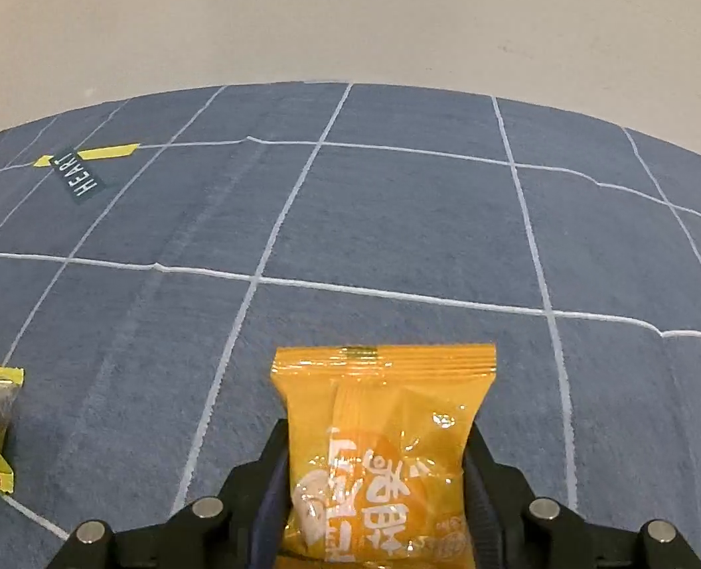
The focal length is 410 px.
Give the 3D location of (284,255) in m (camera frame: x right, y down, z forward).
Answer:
(-0.030, -0.013, 0.184)

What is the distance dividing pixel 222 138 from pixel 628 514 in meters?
0.315

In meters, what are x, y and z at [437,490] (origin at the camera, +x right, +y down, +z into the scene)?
(0.021, 0.050, 0.089)

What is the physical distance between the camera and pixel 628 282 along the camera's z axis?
0.168 metres

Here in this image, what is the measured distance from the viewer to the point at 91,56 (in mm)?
341

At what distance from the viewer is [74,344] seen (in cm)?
15.3

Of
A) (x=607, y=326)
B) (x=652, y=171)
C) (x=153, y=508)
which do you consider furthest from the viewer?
(x=652, y=171)

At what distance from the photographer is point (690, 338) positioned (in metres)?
0.142

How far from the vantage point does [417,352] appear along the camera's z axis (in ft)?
0.377

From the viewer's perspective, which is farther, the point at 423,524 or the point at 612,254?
the point at 612,254

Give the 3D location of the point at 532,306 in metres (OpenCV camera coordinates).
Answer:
(0.076, 0.008, 0.159)

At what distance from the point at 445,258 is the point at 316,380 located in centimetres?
9.3

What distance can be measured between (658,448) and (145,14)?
50.7 centimetres

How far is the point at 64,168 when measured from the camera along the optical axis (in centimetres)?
28.0

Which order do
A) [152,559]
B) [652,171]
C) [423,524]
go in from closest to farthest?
[152,559]
[423,524]
[652,171]

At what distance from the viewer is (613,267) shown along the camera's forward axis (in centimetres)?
17.5

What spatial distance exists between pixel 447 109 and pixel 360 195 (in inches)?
5.61

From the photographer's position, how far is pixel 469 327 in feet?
0.502

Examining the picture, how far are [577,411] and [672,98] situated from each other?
34.3 cm

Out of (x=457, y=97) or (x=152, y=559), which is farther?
(x=457, y=97)

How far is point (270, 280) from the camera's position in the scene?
0.174 meters

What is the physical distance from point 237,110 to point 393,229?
20.2 centimetres

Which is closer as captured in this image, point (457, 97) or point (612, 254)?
point (612, 254)
